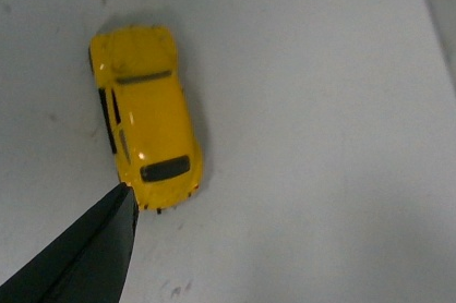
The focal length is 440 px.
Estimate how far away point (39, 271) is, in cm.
7.2
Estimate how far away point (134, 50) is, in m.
0.232
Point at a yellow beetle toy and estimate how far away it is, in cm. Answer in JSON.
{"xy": [145, 114], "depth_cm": 21.5}
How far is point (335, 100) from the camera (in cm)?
31.7
